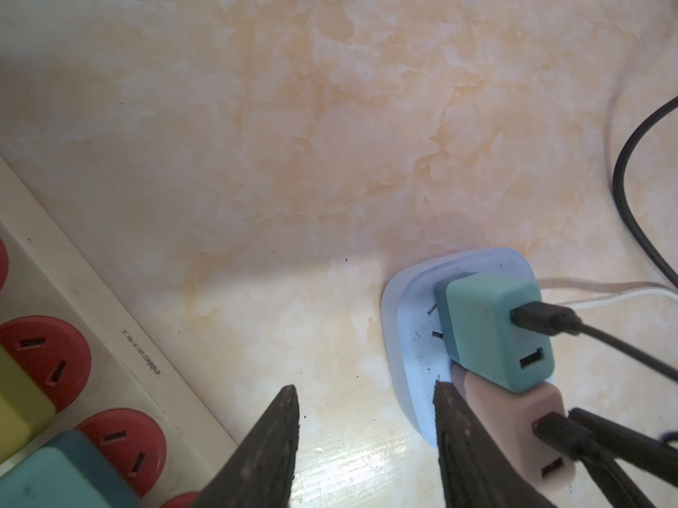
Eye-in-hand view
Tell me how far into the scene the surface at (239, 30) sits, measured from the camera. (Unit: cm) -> 16.5 cm
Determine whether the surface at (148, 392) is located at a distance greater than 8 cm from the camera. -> yes
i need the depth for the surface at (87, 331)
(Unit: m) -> 0.122 m
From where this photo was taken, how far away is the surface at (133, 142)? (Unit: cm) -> 15.4 cm
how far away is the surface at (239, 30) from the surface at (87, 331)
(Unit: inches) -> 6.3 in
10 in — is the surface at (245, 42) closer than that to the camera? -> yes
